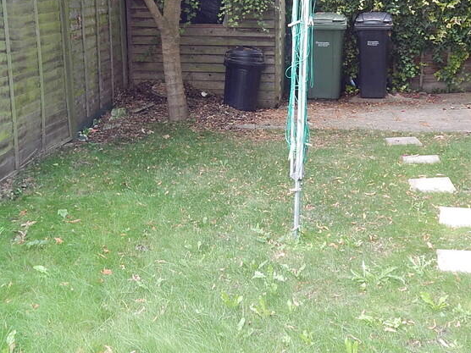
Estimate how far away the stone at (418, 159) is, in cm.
591.5
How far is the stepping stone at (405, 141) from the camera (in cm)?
660.6
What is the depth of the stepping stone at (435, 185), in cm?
516.3
